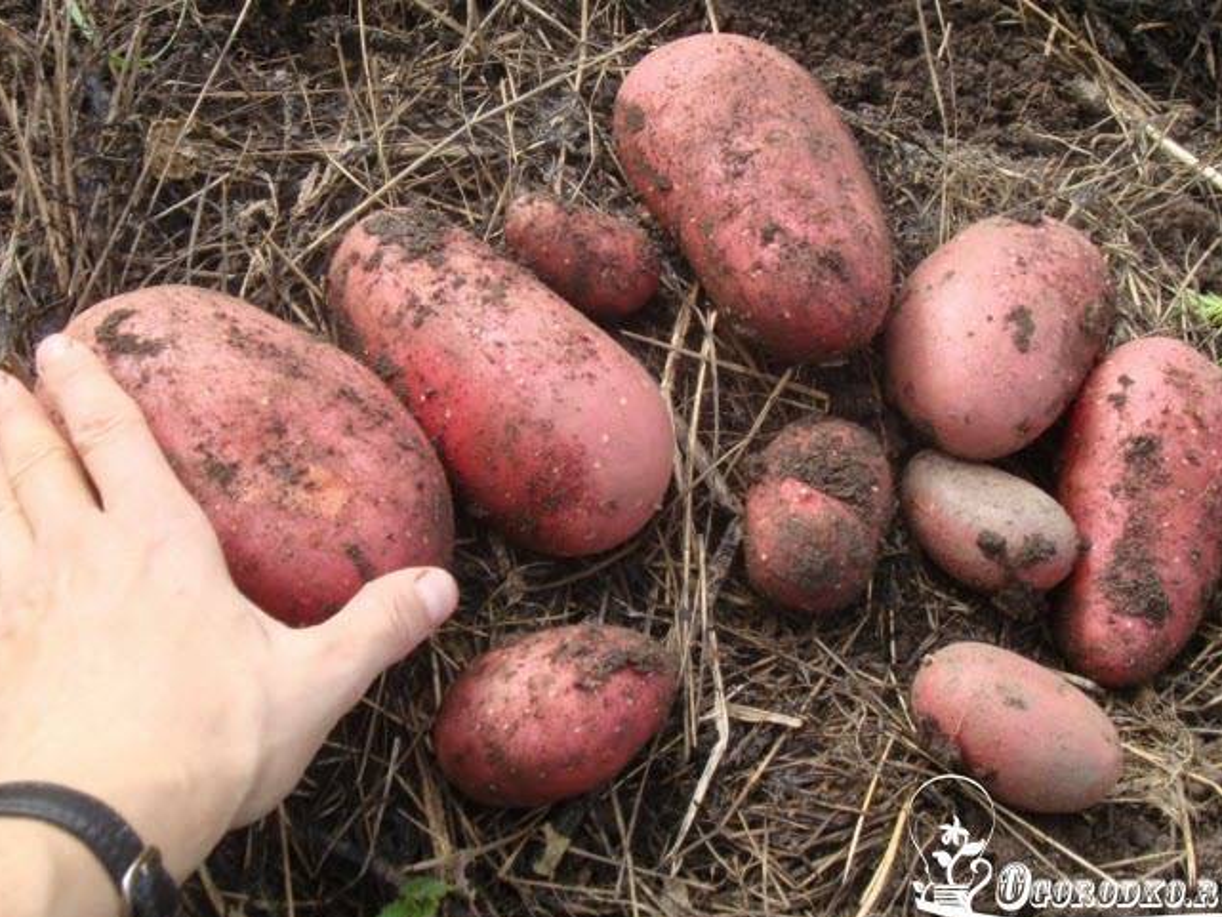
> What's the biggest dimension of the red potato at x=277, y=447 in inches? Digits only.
5
